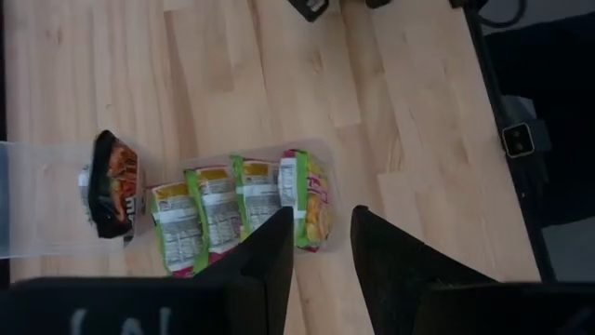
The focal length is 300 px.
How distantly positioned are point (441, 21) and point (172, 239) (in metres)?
0.522

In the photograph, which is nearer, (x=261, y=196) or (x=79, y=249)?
(x=261, y=196)

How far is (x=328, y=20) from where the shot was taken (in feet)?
1.609

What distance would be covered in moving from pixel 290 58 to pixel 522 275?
1.565 ft

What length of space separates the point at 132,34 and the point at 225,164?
25.9cm

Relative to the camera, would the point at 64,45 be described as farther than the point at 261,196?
Yes

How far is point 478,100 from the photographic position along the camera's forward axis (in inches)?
18.81

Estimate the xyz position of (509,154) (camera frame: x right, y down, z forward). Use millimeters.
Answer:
(316, -26, 449)

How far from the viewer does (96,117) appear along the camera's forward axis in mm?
446

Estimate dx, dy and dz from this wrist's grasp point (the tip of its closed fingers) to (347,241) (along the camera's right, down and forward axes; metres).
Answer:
(0.058, 0.082, 0.322)

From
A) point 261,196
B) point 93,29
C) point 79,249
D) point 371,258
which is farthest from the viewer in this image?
point 93,29

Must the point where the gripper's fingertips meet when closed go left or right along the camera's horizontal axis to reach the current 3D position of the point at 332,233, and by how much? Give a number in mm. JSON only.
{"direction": "right", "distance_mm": 36}

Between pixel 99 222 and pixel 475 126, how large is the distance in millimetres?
524

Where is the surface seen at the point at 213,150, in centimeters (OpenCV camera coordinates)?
(-12.8, -3.1, 44.6)

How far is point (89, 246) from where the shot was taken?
1.360 feet

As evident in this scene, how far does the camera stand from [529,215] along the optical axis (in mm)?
447

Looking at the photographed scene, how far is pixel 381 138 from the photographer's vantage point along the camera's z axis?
460 mm

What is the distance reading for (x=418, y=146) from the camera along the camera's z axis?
0.461m

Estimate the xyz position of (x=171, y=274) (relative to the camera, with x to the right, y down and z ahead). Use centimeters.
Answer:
(-13.6, 10.9, 31.6)

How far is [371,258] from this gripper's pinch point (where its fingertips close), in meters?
0.028

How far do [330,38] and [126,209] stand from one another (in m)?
0.383

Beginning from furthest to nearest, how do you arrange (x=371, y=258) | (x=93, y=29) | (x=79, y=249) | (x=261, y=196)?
1. (x=93, y=29)
2. (x=79, y=249)
3. (x=261, y=196)
4. (x=371, y=258)

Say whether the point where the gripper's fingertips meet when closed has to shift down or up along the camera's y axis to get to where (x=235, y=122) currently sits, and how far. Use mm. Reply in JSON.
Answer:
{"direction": "up", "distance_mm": 92}

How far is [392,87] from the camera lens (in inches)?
18.68

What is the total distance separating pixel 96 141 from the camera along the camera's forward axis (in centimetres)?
31.8

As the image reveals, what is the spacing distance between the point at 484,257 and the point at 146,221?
0.493m
